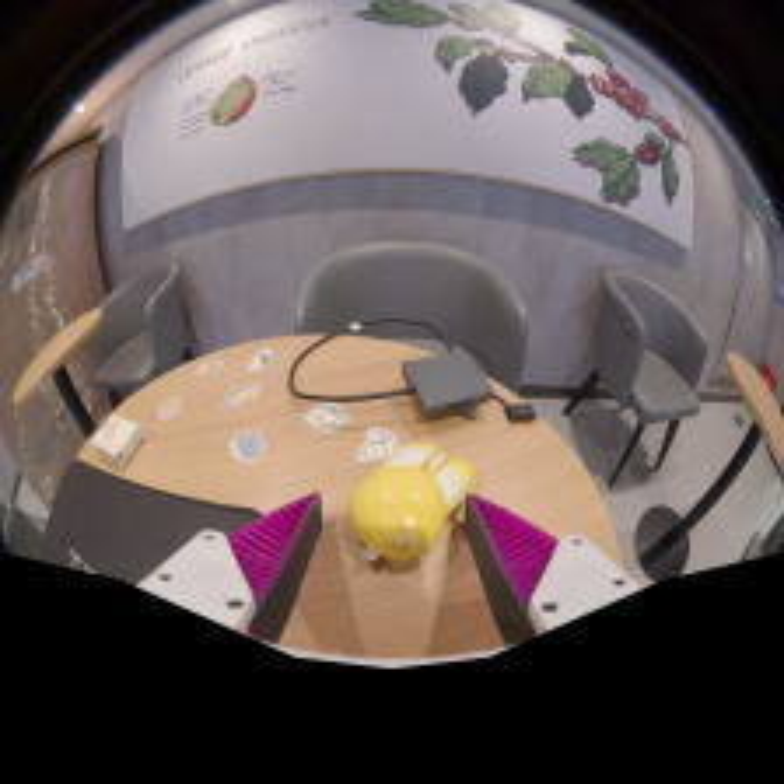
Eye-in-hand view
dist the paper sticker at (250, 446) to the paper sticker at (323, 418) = 7.3 cm
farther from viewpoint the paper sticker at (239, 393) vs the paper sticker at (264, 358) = the paper sticker at (264, 358)
